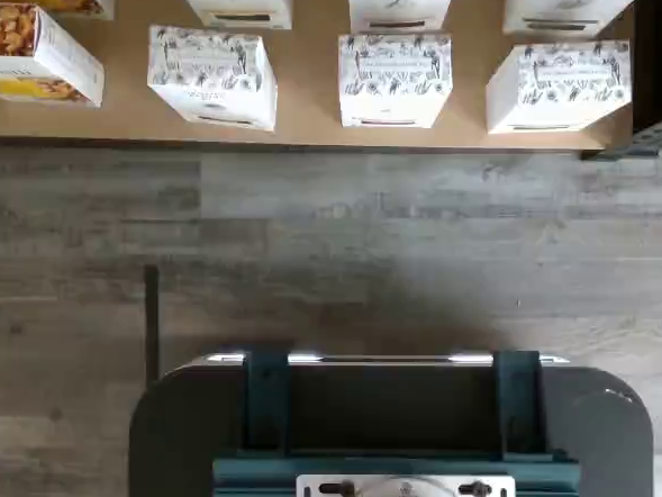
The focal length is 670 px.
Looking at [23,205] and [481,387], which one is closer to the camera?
[481,387]

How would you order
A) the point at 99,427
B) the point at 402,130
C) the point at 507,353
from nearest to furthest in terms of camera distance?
the point at 507,353
the point at 402,130
the point at 99,427

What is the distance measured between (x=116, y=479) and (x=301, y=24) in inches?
27.49

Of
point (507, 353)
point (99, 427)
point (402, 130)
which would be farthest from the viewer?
point (99, 427)

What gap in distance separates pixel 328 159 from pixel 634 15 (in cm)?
44.6

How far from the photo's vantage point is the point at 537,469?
0.586m

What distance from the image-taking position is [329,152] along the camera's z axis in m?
0.996

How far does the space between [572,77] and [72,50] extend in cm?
58.0

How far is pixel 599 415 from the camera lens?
640 millimetres

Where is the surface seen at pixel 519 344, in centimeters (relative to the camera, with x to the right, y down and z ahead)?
(27.3, 13.9, 97.5)

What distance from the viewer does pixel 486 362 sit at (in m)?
0.643

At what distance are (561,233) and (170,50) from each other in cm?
59.0

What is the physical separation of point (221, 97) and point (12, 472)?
0.646 m

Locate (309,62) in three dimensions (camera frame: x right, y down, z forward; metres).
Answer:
(-0.029, -0.251, 0.926)

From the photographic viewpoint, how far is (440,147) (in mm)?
932

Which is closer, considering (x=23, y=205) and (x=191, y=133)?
(x=191, y=133)

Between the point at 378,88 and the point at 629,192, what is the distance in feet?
1.490

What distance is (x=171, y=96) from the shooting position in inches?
31.17

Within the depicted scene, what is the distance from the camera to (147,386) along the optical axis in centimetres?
99.5

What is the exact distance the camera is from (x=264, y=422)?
0.631m

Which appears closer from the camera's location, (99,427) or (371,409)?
(371,409)

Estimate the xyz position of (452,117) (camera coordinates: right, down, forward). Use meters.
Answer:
(0.164, -0.176, 0.918)

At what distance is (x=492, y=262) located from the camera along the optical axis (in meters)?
0.981
